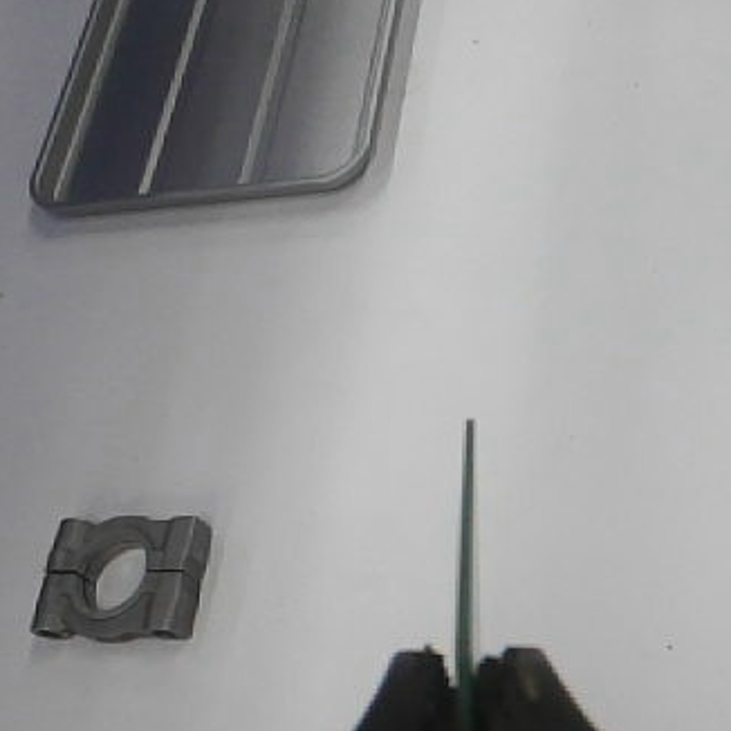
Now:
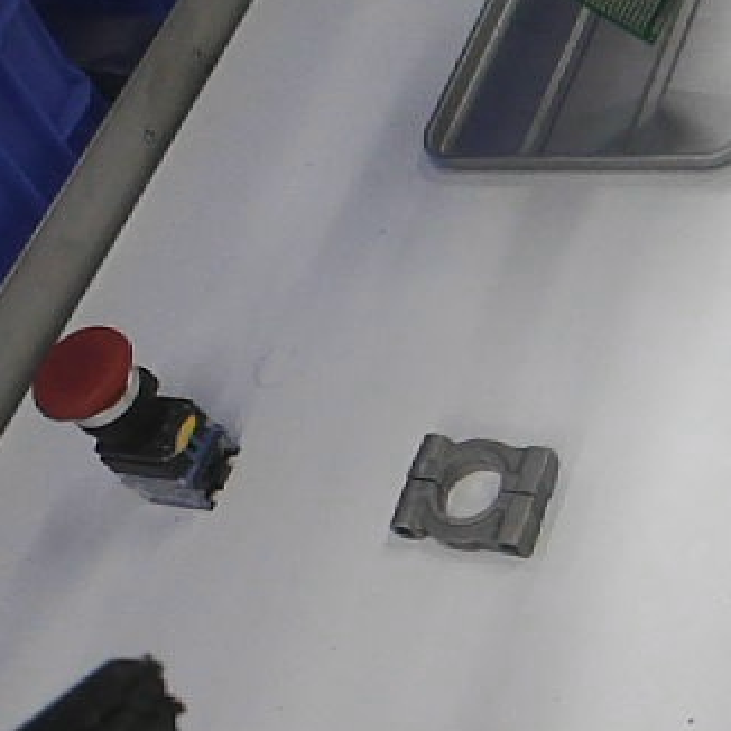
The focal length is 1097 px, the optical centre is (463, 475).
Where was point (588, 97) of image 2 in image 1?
[202, 125]
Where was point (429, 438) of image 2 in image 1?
[65, 524]
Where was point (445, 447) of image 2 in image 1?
[83, 531]
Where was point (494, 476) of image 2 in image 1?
[141, 555]
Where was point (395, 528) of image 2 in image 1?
[38, 631]
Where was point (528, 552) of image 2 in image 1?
[186, 633]
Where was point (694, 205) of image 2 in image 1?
[320, 231]
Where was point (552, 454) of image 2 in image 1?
[200, 522]
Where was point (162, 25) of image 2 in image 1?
out of view
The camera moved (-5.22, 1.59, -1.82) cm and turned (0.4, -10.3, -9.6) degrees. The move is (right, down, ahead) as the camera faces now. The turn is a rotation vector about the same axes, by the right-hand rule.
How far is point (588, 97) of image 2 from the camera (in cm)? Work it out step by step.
Match in image 1: (202, 125)
Lens distortion: small
Without the rotation = (202, 125) rotated by (-0.4, 10.3, 9.6) degrees = (463, 119)
Parallax in x = 463 - 588 = -125 px
Pixels from centre = 463 - 463 = 0 px
Depth = (focal length * move right - pixels from centre * move ahead) / parallax = (1097 * (-5.22) - 0 * (-1.82)) / (-125) = (-5726.34 - 0) / (-125) = -5726.34 / (-125) = 45.8 cm
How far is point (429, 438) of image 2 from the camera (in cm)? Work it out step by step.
Match in image 1: (65, 524)
Lens distortion: small
Without the rotation = (65, 524) rotated by (-0.4, 10.3, 9.6) degrees = (273, 481)
Parallax in x = 273 - 429 = -156 px
Pixels from centre = 273 - 463 = -190 px
Depth = (focal length * move right - pixels from centre * move ahead) / parallax = (1097 * (-5.22) - (-190) * (-1.82)) / (-156) = (-5726.34 - 345.8) / (-156) = -6072.14 / (-156) = 38.9 cm
